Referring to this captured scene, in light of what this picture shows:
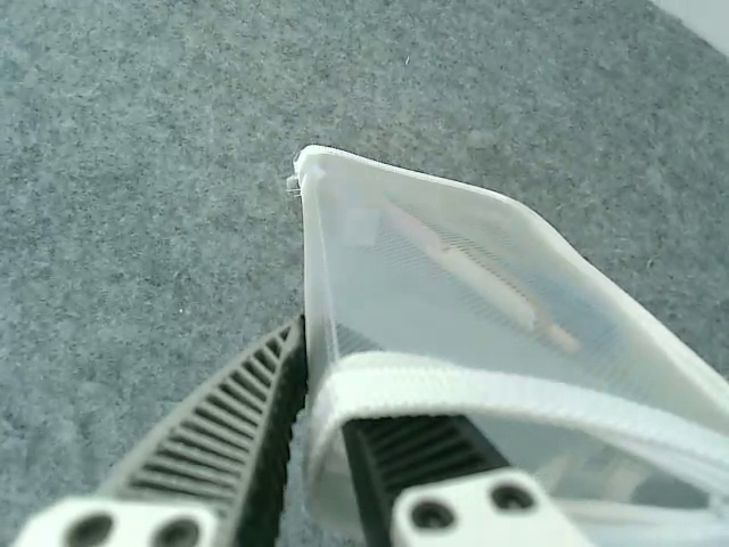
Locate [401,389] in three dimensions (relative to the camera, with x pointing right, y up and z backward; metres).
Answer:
(0.008, -0.023, -0.105)

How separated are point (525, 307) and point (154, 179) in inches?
8.37

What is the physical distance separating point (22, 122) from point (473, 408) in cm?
30.2

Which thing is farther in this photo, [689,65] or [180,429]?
[689,65]

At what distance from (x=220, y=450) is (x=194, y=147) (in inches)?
9.69

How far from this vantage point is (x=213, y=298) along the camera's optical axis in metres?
0.275

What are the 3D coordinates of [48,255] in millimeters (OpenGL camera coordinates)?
(-163, 11, -267)

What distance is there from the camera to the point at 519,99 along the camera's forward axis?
1.171 feet

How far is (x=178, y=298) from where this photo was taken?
271 mm

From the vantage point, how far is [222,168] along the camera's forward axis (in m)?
0.299

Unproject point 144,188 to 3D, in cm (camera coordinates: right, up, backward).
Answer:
(-12.2, 4.9, -28.6)

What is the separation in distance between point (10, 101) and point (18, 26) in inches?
2.10

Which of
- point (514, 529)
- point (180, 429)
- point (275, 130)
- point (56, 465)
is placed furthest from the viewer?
point (275, 130)

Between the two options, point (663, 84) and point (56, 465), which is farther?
point (663, 84)

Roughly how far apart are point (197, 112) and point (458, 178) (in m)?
0.165

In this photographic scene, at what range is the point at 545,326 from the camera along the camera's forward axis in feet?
0.829

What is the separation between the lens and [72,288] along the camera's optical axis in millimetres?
264

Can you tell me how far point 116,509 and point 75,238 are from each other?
23.6cm

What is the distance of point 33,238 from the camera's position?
10.57 inches

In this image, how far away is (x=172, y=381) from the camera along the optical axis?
25.9cm

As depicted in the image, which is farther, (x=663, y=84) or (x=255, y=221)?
(x=663, y=84)

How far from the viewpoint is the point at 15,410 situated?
24.5cm

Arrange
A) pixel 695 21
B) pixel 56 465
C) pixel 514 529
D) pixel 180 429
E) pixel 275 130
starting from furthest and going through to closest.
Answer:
1. pixel 695 21
2. pixel 275 130
3. pixel 56 465
4. pixel 180 429
5. pixel 514 529
